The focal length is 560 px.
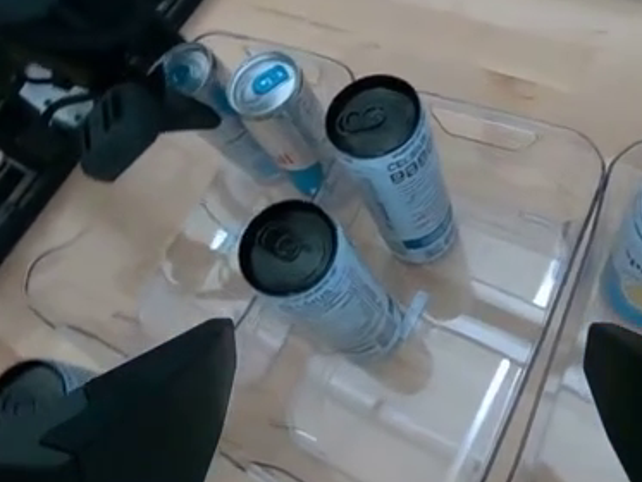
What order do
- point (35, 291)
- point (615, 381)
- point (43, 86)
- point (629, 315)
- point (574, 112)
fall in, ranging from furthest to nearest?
point (43, 86), point (35, 291), point (574, 112), point (629, 315), point (615, 381)

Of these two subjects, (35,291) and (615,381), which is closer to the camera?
(615,381)

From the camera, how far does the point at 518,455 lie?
358 millimetres

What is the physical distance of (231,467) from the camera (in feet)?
1.38

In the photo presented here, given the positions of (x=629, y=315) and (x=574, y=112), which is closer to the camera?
(x=629, y=315)

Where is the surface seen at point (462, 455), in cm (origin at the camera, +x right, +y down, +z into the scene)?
(9.6, 14.5, 37.0)

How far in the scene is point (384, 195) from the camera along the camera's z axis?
13.01 inches

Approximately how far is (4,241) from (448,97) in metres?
0.46

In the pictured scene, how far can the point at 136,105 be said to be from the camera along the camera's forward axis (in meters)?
0.32

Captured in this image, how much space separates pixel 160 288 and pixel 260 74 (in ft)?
0.74

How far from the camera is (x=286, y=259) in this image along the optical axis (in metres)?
0.29

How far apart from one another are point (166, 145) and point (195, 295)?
6.78 inches

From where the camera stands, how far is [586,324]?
37.5 cm

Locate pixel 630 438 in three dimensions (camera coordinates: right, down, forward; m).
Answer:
(0.051, 0.032, 0.088)

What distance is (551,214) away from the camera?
1.358ft

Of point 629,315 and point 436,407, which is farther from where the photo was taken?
point 436,407

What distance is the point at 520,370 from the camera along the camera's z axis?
37.8 cm

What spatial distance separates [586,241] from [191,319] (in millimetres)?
323

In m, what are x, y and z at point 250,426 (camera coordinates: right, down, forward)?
(-0.053, 0.141, 0.428)

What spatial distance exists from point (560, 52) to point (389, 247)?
0.761 feet

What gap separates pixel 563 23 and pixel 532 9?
0.03 metres

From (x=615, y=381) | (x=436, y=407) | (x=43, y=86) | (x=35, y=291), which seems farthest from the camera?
(x=43, y=86)

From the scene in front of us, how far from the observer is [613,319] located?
37.0cm
